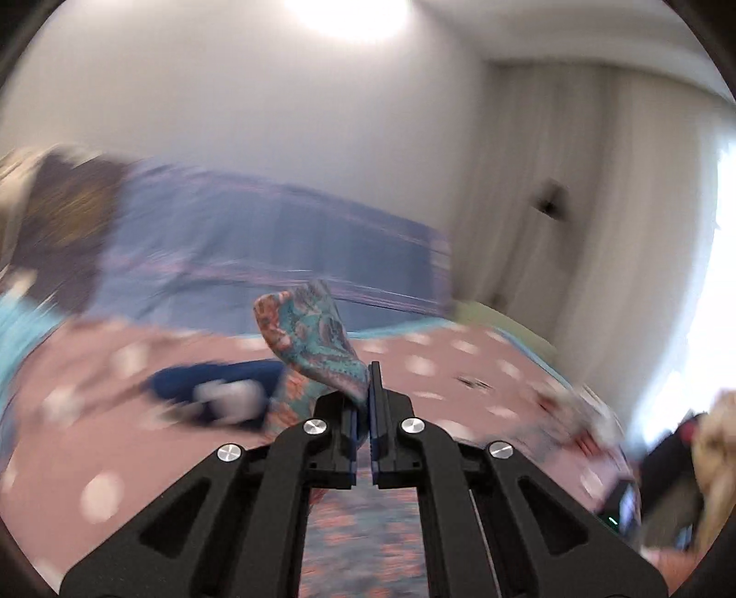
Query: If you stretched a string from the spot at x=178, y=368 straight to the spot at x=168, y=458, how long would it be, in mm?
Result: 148 mm.
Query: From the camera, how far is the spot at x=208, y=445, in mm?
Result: 308 mm.
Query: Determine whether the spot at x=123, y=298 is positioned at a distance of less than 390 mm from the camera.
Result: No.
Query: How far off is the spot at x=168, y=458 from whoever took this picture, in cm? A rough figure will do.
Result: 26 cm.
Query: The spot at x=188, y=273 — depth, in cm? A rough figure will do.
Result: 76 cm.
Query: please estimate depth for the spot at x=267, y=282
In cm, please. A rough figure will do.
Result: 90 cm.
